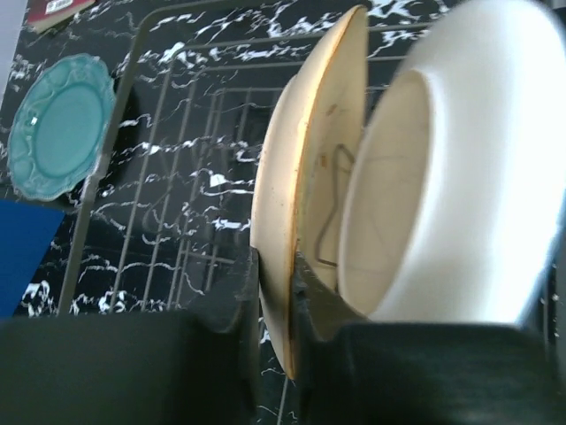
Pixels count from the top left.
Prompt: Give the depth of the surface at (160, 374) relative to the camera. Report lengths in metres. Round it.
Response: 0.03 m

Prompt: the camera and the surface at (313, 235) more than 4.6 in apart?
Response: yes

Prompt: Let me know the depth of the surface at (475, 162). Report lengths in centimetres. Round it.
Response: 10 cm

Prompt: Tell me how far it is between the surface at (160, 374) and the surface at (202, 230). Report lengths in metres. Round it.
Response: 0.34 m

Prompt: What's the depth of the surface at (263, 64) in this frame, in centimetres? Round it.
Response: 37 cm

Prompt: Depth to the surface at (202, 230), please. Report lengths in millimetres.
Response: 364 mm

